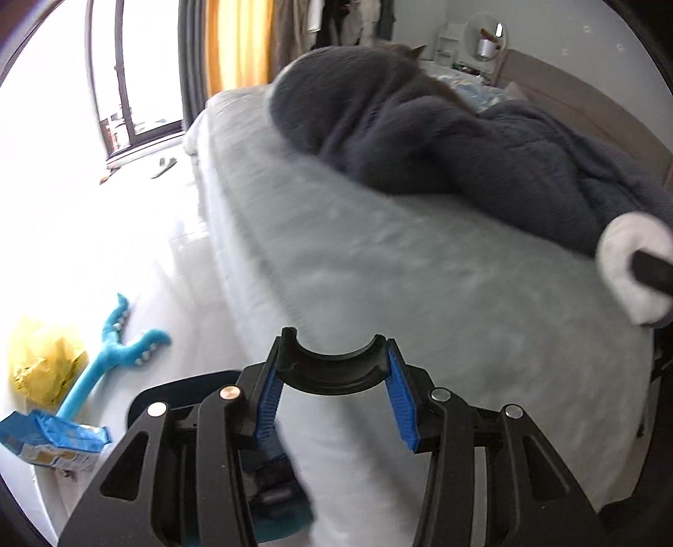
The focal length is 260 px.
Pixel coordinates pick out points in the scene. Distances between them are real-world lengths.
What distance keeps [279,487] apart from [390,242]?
49.4 cm

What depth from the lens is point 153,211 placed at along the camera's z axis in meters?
0.95

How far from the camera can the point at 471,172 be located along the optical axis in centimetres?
24.0

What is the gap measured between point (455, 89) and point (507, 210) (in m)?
0.71

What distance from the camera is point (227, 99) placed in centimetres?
63.9

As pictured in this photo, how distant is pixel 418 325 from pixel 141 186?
1587mm

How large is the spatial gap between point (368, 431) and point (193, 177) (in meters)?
1.41

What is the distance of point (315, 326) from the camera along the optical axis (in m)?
0.17

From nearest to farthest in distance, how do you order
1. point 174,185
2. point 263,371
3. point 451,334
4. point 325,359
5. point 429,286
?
point 263,371 < point 325,359 < point 451,334 < point 429,286 < point 174,185

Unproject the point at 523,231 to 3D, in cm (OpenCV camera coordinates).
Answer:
(25.8, -6.5, 28.0)

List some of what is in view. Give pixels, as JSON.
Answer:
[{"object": "blue wrapper", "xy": [51, 442]}, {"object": "blue plush toy", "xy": [114, 349]}, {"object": "yellow crumpled bag", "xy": [42, 362]}]

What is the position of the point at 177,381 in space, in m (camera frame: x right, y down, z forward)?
(-0.201, 0.132, 0.268)

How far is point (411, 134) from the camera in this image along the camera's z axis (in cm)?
22.0

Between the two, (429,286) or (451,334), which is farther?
(429,286)

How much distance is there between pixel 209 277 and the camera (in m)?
0.74

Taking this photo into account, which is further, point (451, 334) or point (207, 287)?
point (207, 287)

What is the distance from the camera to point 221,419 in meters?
0.06

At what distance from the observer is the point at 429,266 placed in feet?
0.66
